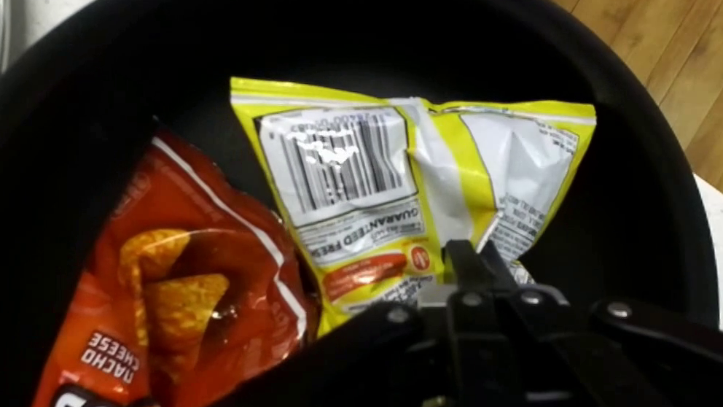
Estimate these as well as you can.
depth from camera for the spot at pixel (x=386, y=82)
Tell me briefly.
From where the picture was taken, the spot at pixel (x=386, y=82) is about 223mm away.
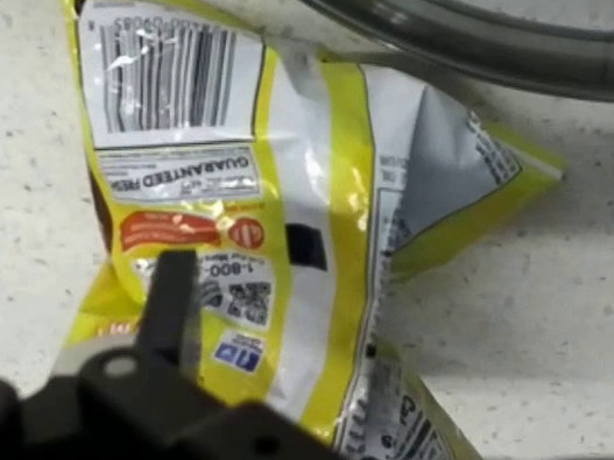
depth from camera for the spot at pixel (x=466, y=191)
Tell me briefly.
From where the picture was taken, the spot at pixel (x=466, y=191) is about 201mm away.
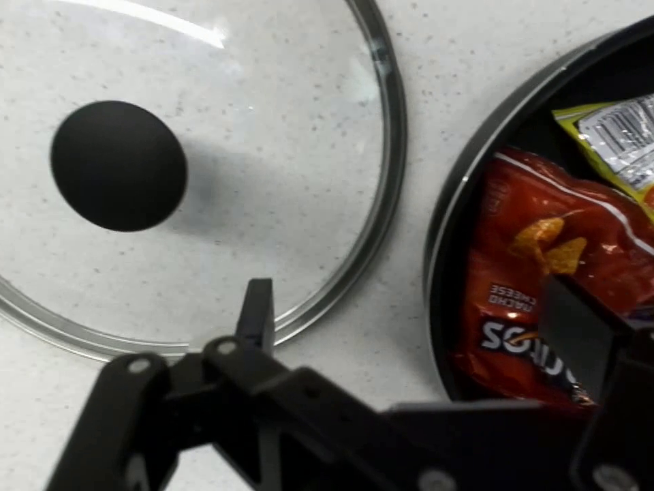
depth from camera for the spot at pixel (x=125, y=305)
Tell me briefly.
From where the picture was taken, the spot at pixel (x=125, y=305) is about 311mm away.
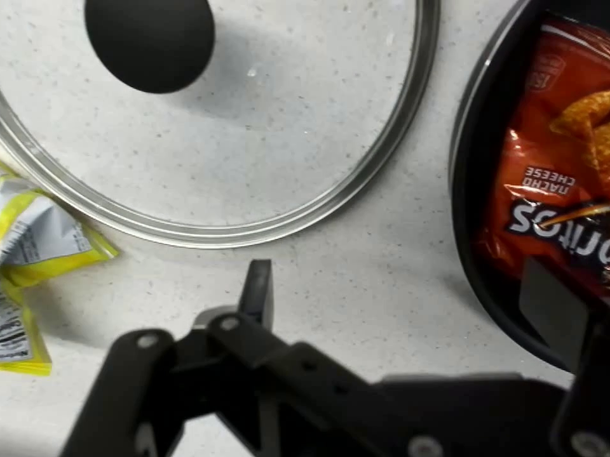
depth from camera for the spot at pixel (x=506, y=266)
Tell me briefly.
From where the picture was taken, the spot at pixel (x=506, y=266) is about 278mm away.
